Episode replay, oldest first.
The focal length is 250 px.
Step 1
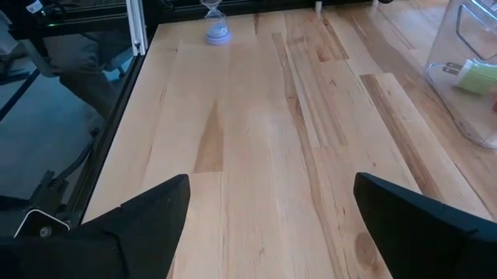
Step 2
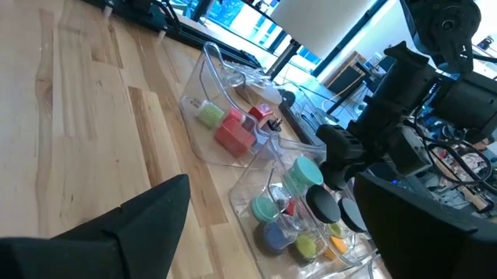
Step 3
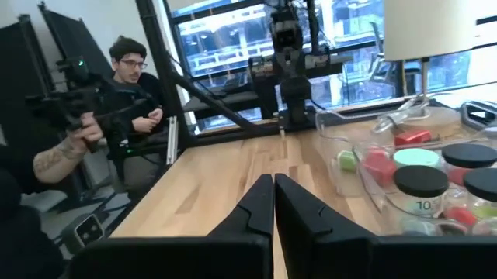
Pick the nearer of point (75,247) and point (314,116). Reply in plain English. Between point (75,247) and point (314,116), the one closer to the camera is point (75,247).
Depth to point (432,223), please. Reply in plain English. From the lens, point (432,223) is about 232 millimetres away.
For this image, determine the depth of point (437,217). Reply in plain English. Seen from the camera, point (437,217) lies at a depth of 231 millimetres.
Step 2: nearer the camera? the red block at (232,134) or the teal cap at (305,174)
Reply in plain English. Between the red block at (232,134) and the teal cap at (305,174), the one closer to the camera is the teal cap.
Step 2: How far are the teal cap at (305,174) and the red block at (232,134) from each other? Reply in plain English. The direct distance between the teal cap at (305,174) and the red block at (232,134) works out to 149 millimetres.
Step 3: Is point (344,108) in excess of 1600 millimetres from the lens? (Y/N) N
